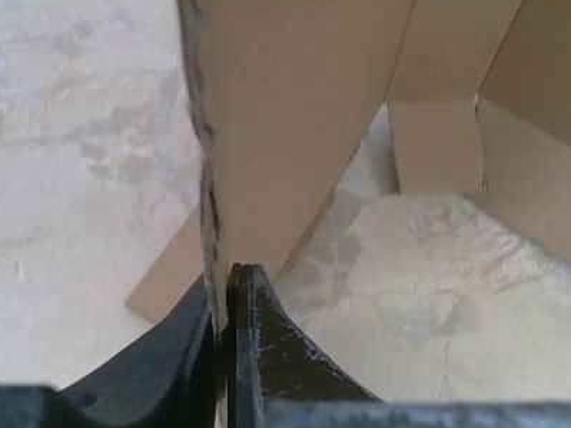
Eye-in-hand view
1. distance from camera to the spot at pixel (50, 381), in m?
That's 0.284 m.
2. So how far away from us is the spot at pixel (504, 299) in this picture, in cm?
Looks like 36.3 cm.
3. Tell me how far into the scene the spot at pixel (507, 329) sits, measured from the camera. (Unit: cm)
Roughly 35.5 cm from the viewpoint.
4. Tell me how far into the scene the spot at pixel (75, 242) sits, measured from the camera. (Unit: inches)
Roughly 12.4 in from the viewpoint.
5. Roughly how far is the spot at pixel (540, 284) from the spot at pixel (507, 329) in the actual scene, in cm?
Around 4.0 cm, point to point.
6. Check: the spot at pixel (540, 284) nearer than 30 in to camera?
Yep
